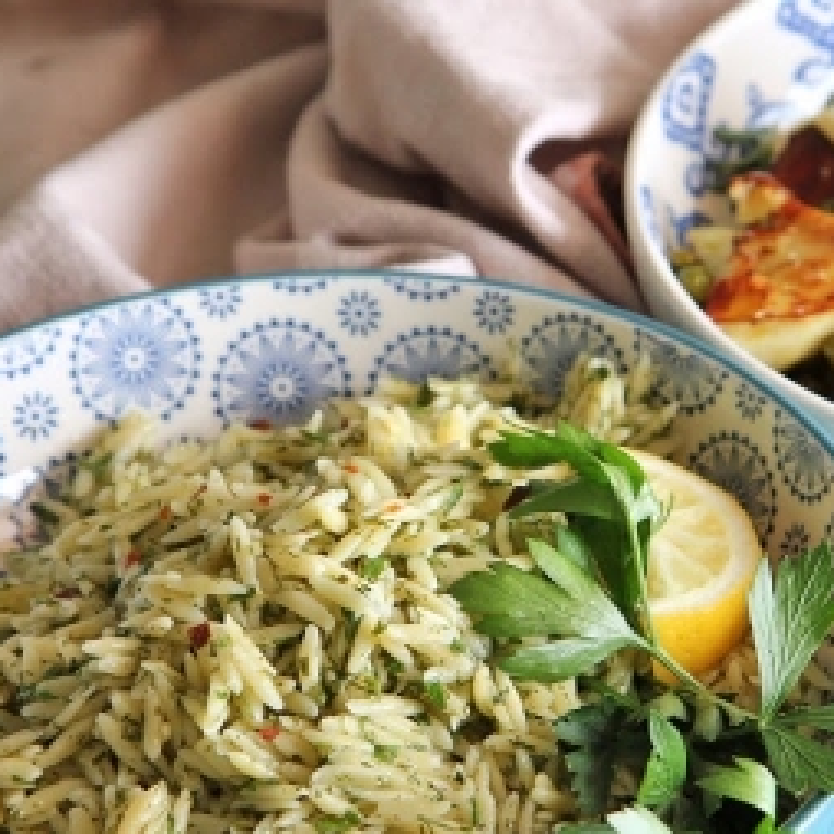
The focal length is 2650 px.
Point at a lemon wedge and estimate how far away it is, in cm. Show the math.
Position in the image: (697, 566)
Edge pixels: (687, 471), (704, 671)
Size in pixels = √((704 − 687)² + (671 − 471)²) = 201 px
Physical size ≈ 4.7 cm
Depth = focal length × physical size / size in pixels = 2650 × 4.7 / 201 = 62.0 cm
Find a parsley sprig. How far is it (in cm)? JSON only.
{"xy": [681, 727], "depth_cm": 58.1}
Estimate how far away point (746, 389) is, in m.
0.656
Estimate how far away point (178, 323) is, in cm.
68.2
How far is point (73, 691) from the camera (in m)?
0.579
